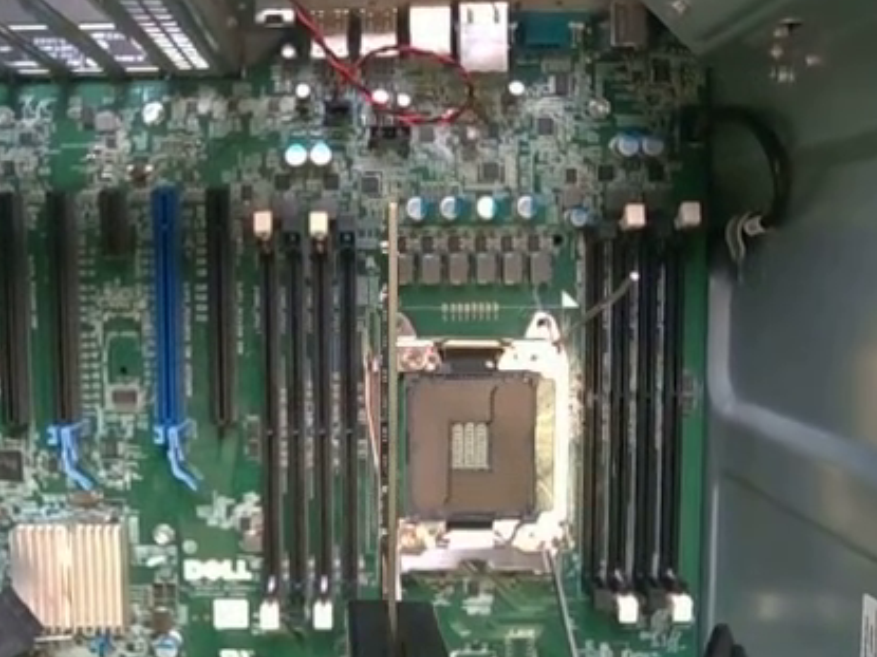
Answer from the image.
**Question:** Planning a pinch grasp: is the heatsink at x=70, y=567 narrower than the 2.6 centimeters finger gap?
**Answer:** No.

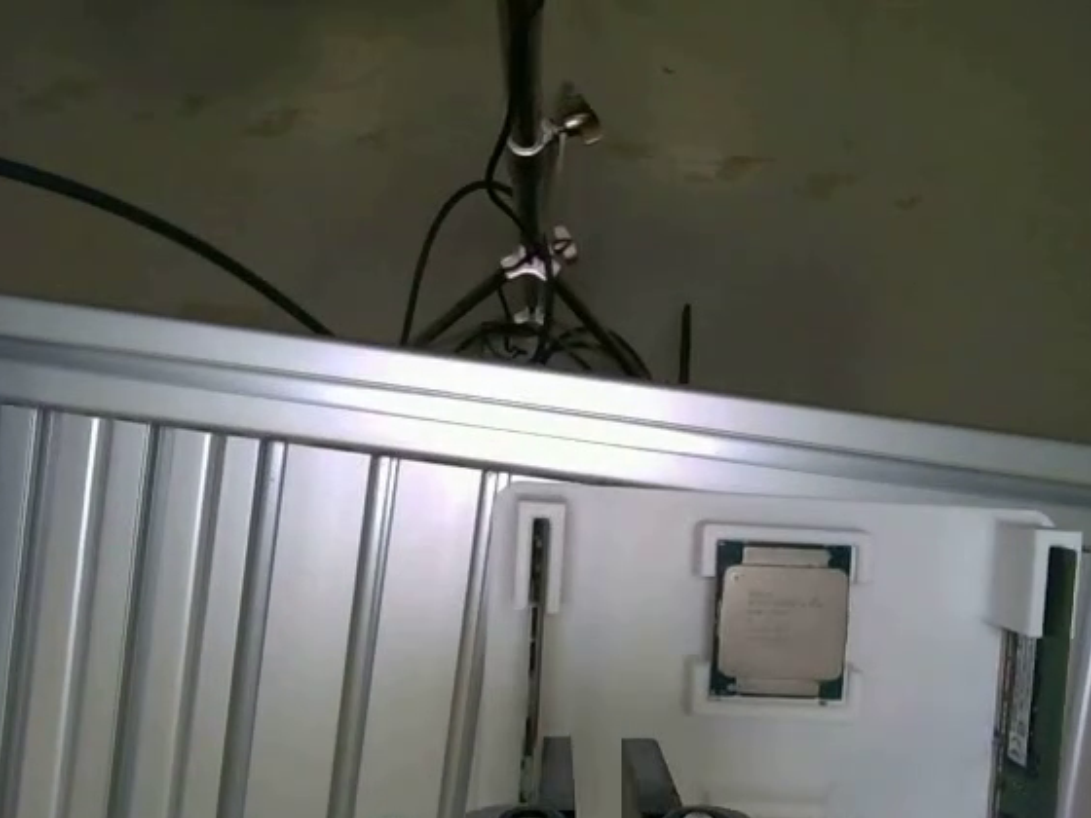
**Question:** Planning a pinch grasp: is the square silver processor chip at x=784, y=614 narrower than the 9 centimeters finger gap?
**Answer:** Yes.

